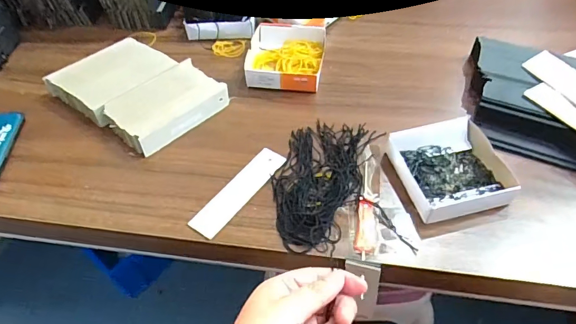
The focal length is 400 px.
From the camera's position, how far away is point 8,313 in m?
1.085

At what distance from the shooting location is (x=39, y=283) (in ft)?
3.648

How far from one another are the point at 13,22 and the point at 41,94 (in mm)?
153

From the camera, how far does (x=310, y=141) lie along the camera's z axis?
1.568ft

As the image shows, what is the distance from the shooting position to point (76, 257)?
3.650 feet

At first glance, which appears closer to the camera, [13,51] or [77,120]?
[77,120]

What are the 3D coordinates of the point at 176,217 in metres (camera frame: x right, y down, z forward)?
(-0.117, 0.059, 0.424)

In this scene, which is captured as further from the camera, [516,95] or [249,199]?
[516,95]

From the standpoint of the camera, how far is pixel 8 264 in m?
1.176

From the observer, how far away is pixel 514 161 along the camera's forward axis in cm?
44.3

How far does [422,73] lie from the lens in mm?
563

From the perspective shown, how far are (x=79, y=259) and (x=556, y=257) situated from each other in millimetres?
1114

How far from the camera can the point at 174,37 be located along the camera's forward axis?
0.638 m

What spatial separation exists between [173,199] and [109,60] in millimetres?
233

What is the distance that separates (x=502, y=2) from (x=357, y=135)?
0.395 meters

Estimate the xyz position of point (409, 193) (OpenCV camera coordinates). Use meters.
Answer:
(0.126, 0.032, 0.417)

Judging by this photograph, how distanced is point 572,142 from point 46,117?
0.641 meters

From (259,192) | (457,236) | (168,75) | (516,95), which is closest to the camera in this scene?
(457,236)

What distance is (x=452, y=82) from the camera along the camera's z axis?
53.6cm

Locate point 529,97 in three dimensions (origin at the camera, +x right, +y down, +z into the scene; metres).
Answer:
(0.281, -0.075, 0.469)

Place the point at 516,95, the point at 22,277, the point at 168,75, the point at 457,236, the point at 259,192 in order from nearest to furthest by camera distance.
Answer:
the point at 457,236 < the point at 259,192 < the point at 516,95 < the point at 168,75 < the point at 22,277

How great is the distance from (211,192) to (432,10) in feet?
1.565

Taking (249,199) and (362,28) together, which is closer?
(249,199)
